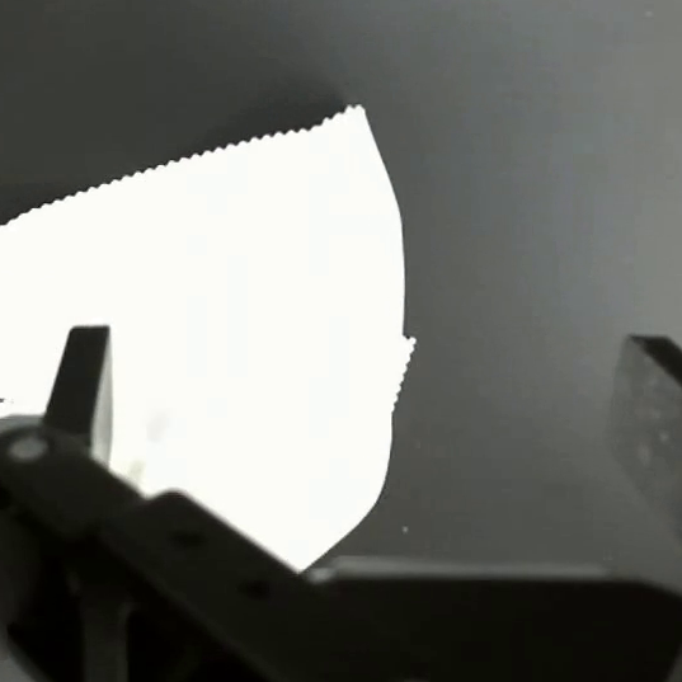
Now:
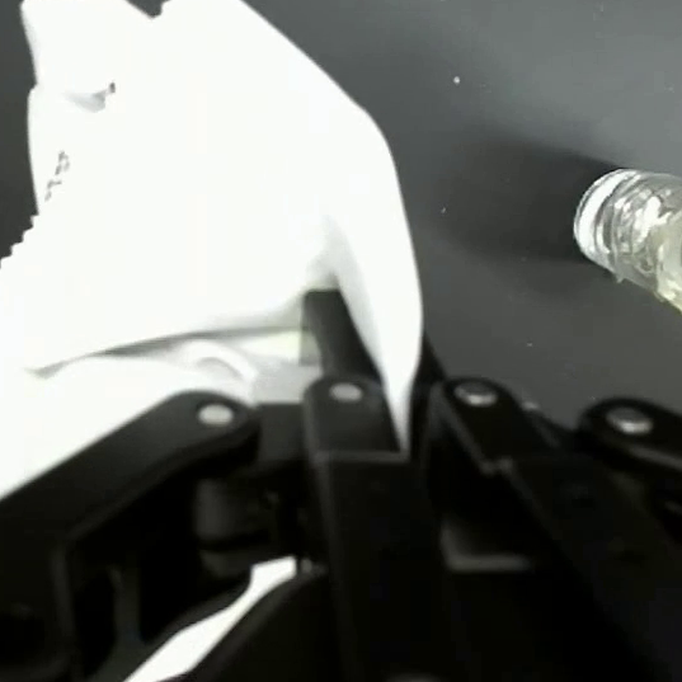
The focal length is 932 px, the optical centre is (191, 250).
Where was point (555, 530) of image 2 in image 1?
on the gripper
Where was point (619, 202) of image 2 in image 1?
out of view
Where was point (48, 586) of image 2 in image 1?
on the gripper
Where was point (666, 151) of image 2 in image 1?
out of view
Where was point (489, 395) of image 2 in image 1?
on the gripper
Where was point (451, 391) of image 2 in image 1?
on the gripper
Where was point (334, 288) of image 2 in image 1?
moved
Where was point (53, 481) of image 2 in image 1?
on the gripper
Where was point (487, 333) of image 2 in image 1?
out of view
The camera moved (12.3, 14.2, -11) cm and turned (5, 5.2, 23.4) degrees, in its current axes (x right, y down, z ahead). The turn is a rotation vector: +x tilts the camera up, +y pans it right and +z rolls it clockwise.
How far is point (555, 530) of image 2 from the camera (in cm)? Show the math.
Match in image 1: it moves with the camera, so can't triangulate
Estimated depth ≈ 9.3 cm
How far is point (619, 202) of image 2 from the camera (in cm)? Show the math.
Match in image 1: out of view, so can't triangulate
Estimated depth ≈ 42.8 cm
